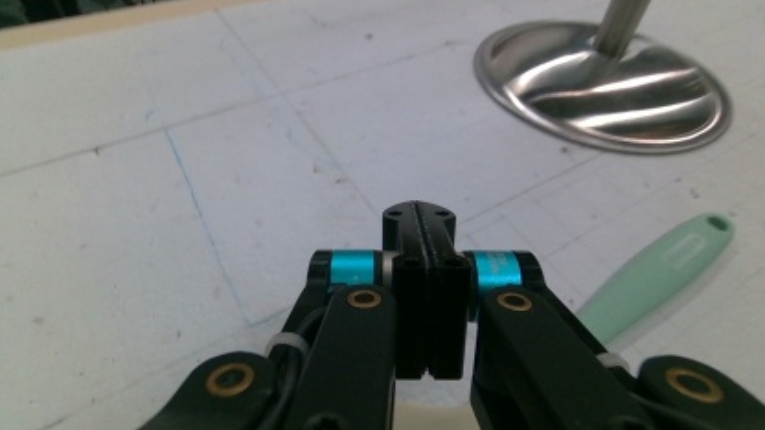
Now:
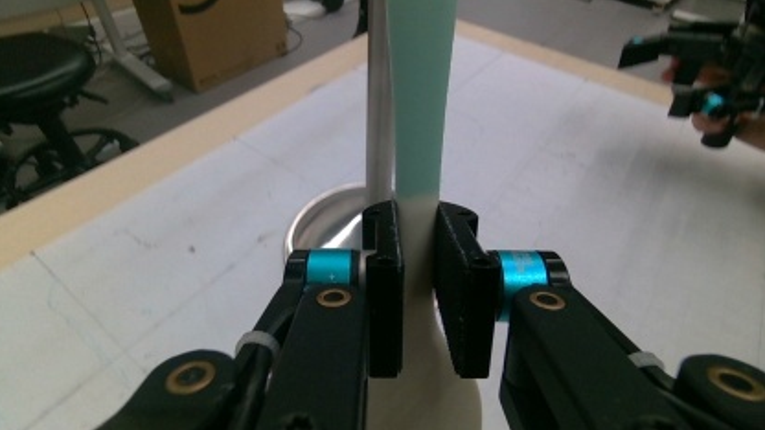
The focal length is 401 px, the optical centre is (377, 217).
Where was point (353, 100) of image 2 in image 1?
out of view
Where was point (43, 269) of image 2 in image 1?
[221, 21]
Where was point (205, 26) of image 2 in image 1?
out of view
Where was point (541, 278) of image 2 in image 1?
on the gripper
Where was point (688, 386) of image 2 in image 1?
on the gripper
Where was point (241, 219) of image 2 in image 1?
[428, 25]
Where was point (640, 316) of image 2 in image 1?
out of view
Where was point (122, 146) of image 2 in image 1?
hidden
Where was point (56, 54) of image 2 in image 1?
out of view
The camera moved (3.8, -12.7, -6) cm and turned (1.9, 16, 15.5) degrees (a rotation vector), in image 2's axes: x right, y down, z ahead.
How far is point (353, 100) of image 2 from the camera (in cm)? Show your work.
Match in image 1: out of view, so can't triangulate
Depth ≈ 49.4 cm
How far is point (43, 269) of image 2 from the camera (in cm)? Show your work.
Match in image 1: (221, 21)
Lens distortion: small
With the camera's turn undone = (221, 21) rotated by (-1.9, -16, -15.5) degrees = (19, 75)
Disparity in y = 75 - 269 = -194 px
Pixels from centre = 75 - 217 = -142 px
Depth = (focal length * move down - pixels from centre * move ahead) / disparity = (401 * (-12.7) - (-142) * (-6)) / (-194) = (-5092.7 - 852) / (-194) = -5944.7 / (-194) = 30.6 cm
